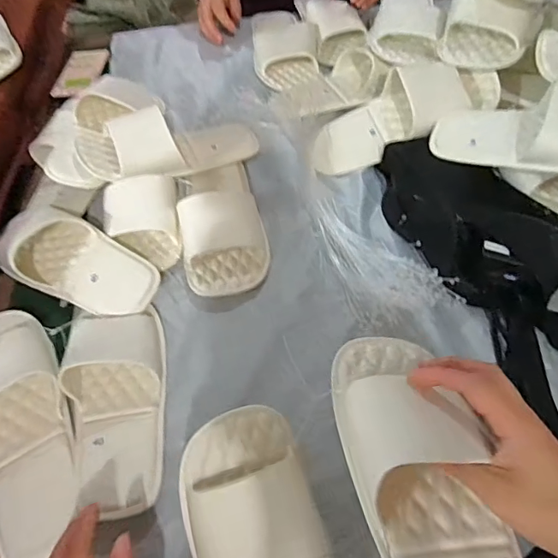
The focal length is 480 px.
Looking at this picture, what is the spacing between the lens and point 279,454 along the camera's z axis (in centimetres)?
40.1

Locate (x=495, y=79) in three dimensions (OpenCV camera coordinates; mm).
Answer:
(291, -271, 656)

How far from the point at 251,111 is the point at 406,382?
559 mm

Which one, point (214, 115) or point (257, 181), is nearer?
point (257, 181)

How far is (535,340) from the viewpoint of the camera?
1.677 ft

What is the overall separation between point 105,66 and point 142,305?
560 mm

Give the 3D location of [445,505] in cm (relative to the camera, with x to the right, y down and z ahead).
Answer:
(11.0, 14.9, 33.0)

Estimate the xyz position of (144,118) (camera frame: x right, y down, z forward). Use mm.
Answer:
(-179, -213, 621)

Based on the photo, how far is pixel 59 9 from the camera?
32.45 inches

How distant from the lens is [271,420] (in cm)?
40.3

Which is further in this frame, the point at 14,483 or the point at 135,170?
the point at 135,170

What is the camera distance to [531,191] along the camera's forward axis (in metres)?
0.626

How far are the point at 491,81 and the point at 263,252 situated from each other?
394 millimetres

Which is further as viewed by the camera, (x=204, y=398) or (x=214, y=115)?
(x=214, y=115)

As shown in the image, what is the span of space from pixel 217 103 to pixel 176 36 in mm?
258

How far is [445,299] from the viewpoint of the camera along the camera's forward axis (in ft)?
1.773

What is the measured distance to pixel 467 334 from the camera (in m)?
0.522

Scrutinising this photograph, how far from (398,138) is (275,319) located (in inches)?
12.80

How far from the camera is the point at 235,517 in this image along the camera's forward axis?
369mm

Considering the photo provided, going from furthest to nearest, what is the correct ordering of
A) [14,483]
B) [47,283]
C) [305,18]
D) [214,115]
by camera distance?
[305,18] → [214,115] → [47,283] → [14,483]

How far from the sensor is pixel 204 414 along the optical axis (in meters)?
0.481

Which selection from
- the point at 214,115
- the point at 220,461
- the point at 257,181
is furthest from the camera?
the point at 214,115

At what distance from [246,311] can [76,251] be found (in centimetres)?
22.4
